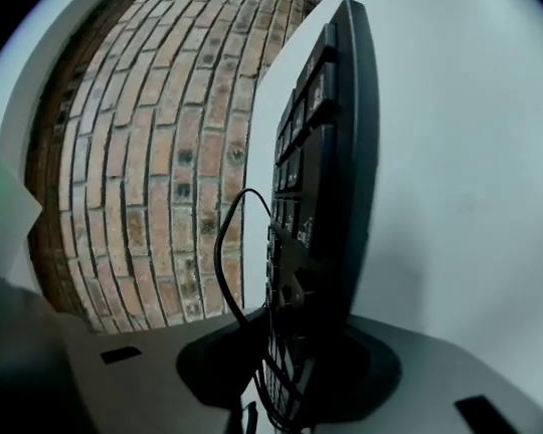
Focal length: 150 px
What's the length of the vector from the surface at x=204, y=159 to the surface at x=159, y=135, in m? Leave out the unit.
0.120

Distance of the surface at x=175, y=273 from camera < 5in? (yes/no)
no

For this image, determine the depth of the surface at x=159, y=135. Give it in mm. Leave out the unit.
286

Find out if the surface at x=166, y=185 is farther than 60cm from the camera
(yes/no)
no

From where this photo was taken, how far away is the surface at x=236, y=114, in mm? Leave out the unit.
339

